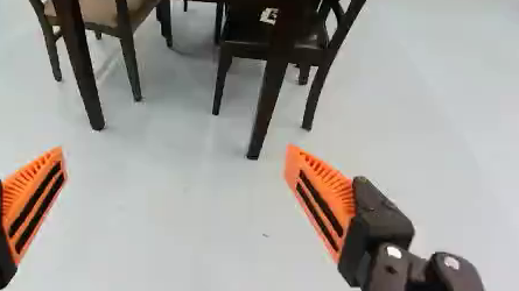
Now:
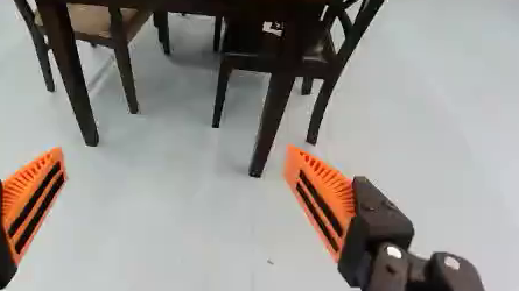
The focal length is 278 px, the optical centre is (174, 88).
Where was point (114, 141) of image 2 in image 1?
[119, 127]
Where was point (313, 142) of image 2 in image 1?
[308, 128]
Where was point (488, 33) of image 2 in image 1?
[483, 28]
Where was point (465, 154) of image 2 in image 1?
[455, 140]
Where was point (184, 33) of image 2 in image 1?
[186, 26]
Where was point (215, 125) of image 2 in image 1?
[215, 112]
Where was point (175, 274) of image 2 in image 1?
[176, 245]
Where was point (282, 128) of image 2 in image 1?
[277, 112]
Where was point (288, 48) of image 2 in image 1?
[282, 32]
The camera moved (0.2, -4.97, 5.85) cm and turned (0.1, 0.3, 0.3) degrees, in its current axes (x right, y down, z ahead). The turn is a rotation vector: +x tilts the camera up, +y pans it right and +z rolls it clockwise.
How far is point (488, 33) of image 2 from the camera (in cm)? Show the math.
In image 1: (483, 28)
Lens distortion: too large to triangulate
Estimated depth ≈ 184.8 cm
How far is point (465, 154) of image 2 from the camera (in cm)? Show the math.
In image 1: (455, 140)
Lens distortion: too large to triangulate
Estimated depth ≈ 109.2 cm
